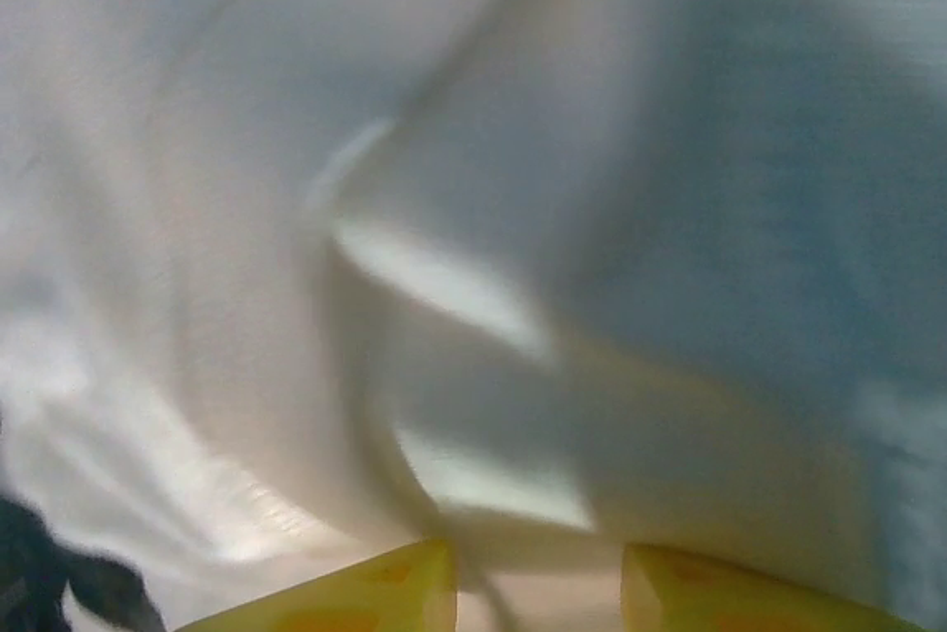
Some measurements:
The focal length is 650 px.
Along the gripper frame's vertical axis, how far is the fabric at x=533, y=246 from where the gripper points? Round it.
4 centimetres up

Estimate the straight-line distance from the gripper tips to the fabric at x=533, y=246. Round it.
approximately 5 centimetres

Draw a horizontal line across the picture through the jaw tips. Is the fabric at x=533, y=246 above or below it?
above

